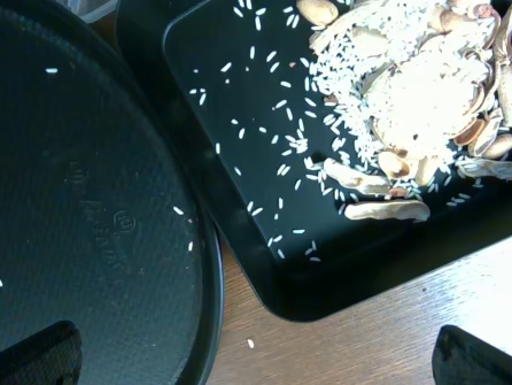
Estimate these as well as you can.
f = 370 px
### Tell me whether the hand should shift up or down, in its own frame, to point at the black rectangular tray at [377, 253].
Down

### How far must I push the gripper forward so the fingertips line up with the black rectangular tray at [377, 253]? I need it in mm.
119 mm

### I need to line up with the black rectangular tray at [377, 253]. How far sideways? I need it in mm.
Right by 72 mm

